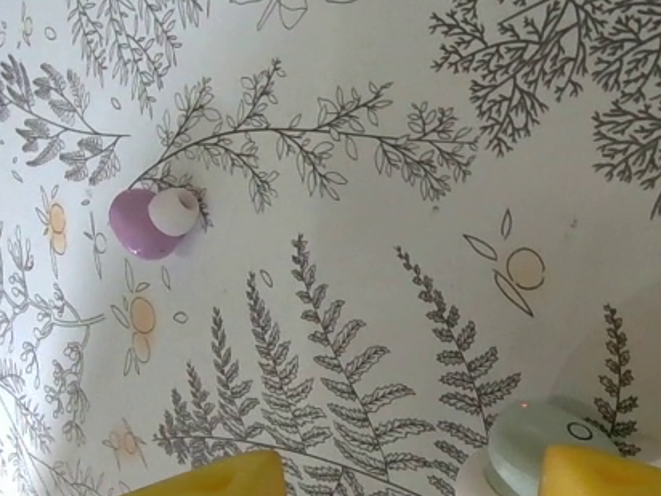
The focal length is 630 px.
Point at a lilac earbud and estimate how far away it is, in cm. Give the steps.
Pixel: (150, 220)
Edges: (111, 223), (194, 223)
Size in the image = 194 − 111 = 83 px
Physical size ≈ 2.2 cm
Depth = focal length × physical size / size in the image = 630 × 2.2 / 83 = 16.7 cm
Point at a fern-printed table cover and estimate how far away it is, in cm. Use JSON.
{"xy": [523, 127], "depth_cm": 10.8}
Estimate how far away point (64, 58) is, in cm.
20.2
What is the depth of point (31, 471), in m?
0.243
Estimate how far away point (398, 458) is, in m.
0.130
